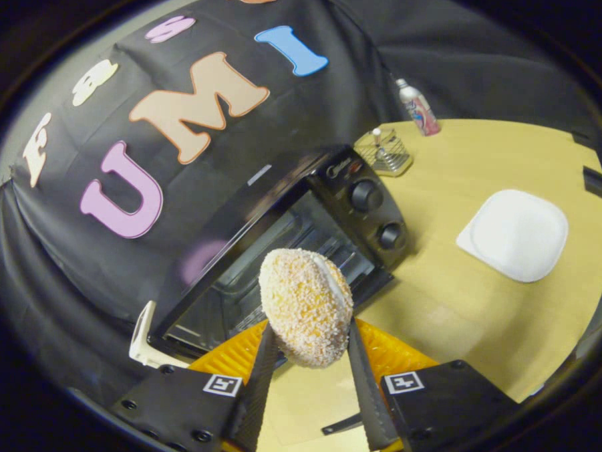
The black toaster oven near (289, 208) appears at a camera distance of 18.5 cm.
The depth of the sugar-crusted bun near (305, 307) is 11.2 cm.
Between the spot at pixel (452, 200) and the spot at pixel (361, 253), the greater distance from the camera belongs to the spot at pixel (452, 200).
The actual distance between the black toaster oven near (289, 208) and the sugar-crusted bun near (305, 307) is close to 10.0 cm.
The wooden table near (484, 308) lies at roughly 15.7 cm from the camera.
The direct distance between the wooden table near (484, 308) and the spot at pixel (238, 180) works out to 67.5 cm.
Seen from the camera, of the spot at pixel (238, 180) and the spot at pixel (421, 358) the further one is the spot at pixel (238, 180).
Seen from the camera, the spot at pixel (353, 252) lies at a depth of 25.8 cm.
